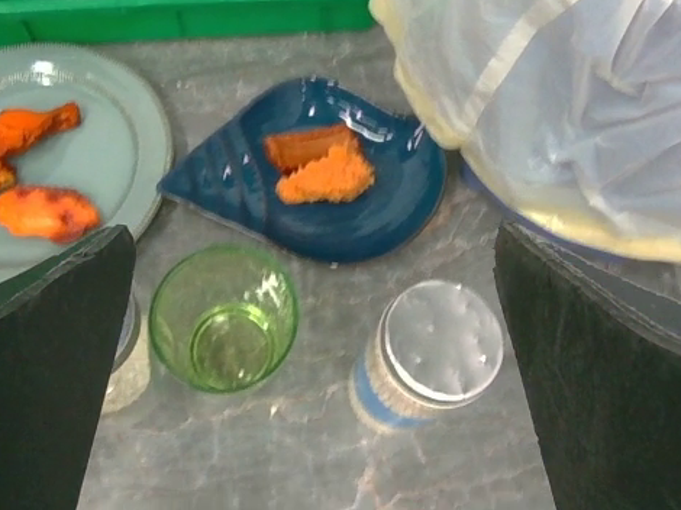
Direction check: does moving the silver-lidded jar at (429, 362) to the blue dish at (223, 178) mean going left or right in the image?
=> left
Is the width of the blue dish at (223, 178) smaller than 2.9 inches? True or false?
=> false
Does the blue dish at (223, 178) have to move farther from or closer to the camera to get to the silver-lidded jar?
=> closer
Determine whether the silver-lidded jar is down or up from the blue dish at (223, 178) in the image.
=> down
